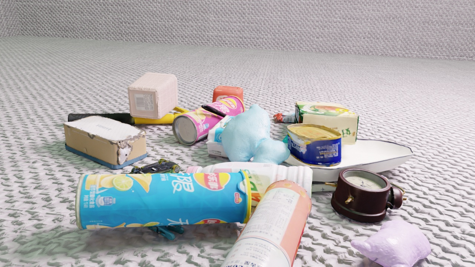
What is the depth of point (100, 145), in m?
0.655
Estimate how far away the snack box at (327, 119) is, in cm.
78.1
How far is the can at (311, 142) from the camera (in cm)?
60.0
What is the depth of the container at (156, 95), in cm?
83.4
